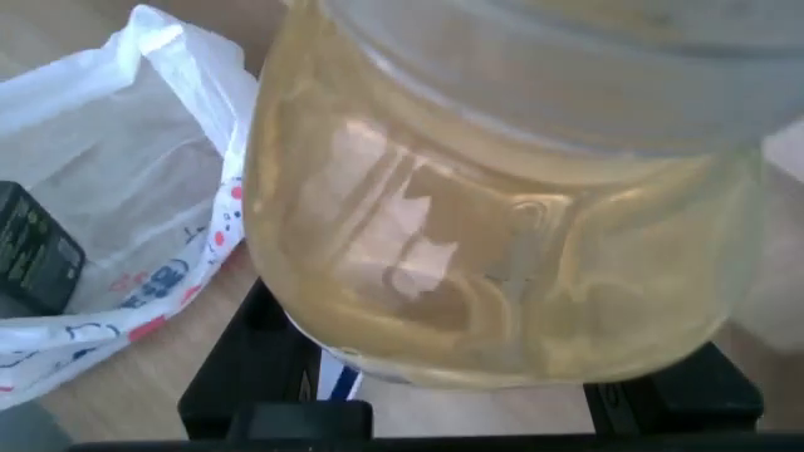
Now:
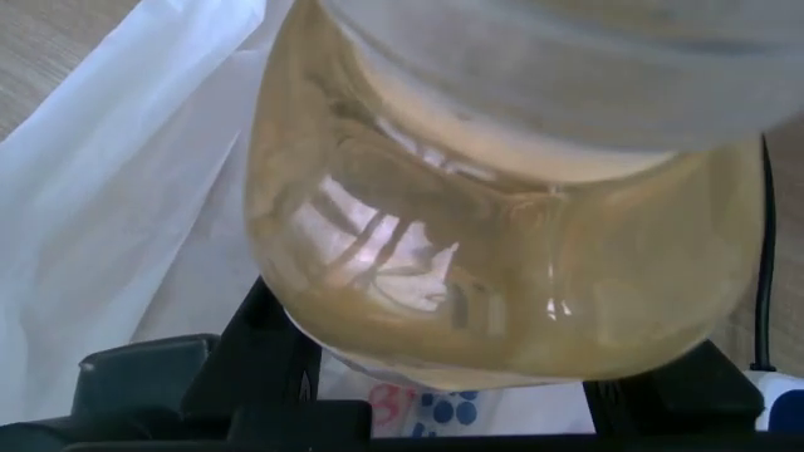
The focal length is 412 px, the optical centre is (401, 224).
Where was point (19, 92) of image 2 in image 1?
out of view
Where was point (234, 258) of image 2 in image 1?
[66, 195]
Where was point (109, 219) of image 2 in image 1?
out of view
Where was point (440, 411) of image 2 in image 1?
[147, 290]
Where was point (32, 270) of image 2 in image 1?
out of view
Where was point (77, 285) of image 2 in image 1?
out of view
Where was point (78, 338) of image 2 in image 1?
out of view
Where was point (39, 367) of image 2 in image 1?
out of view
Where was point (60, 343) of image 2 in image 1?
out of view
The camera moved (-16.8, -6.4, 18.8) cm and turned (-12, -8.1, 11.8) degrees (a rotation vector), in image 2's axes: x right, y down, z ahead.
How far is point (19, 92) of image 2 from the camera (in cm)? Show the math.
Match in image 1: out of view, so can't triangulate
Depth: about 25.3 cm
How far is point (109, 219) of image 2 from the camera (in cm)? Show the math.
Match in image 1: out of view, so can't triangulate
Depth: about 17.6 cm
